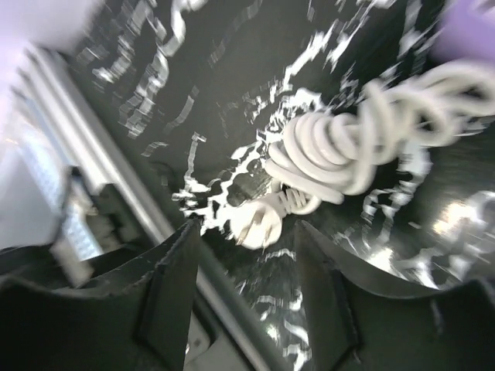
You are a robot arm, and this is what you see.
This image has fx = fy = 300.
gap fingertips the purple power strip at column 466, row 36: 14cm
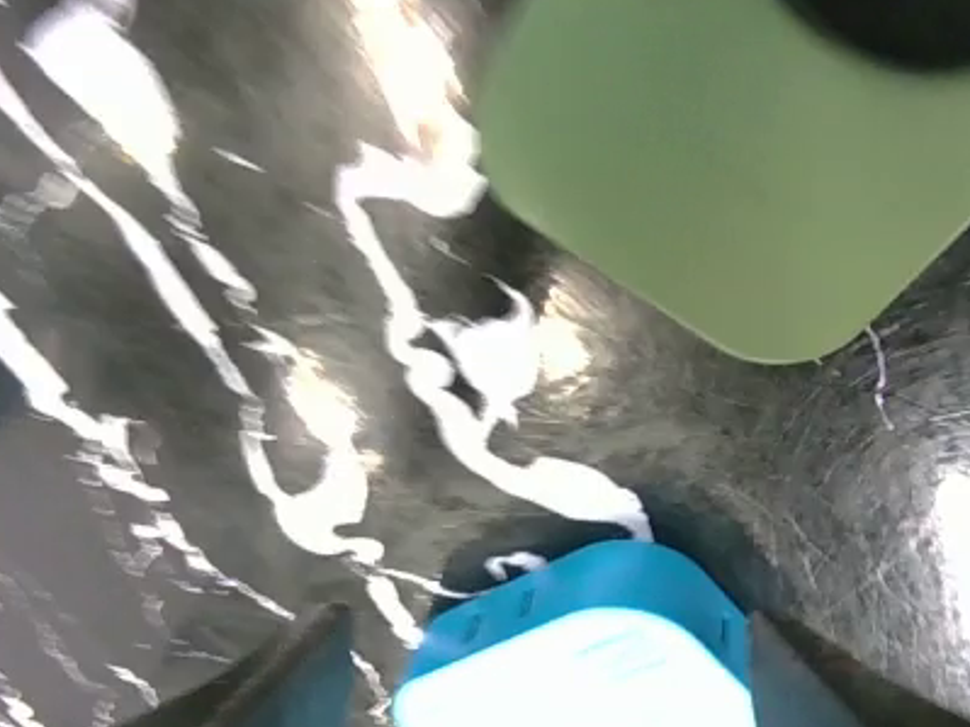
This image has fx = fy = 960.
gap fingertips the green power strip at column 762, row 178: 8cm
